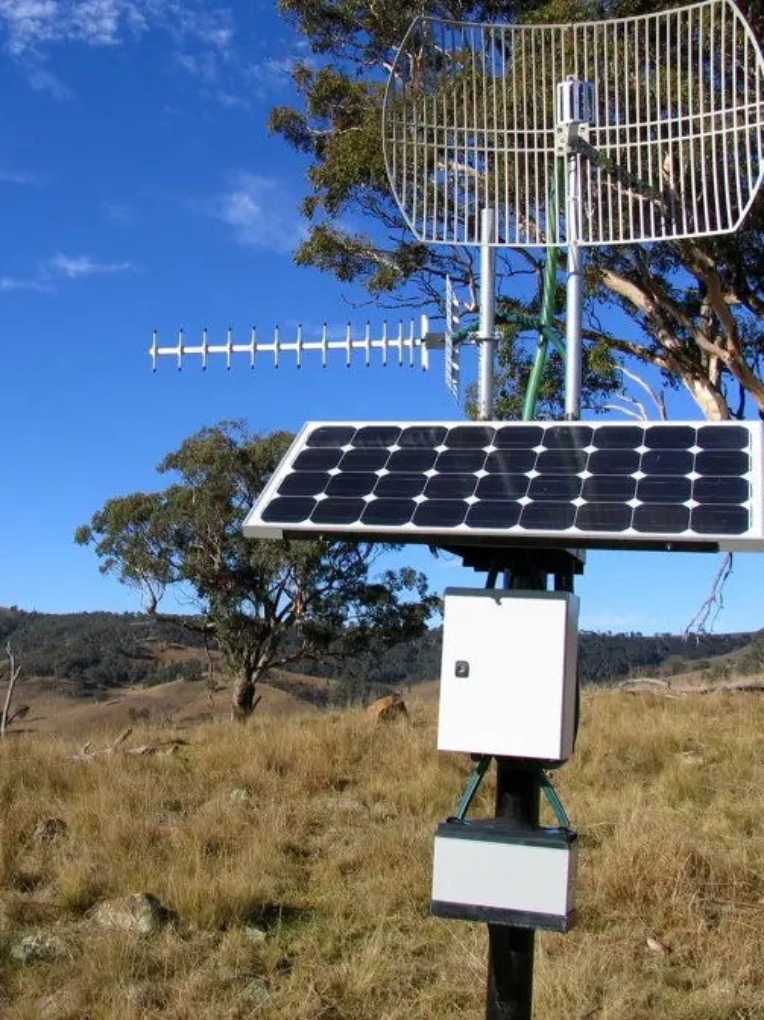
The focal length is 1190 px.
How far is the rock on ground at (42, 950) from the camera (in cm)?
623.4
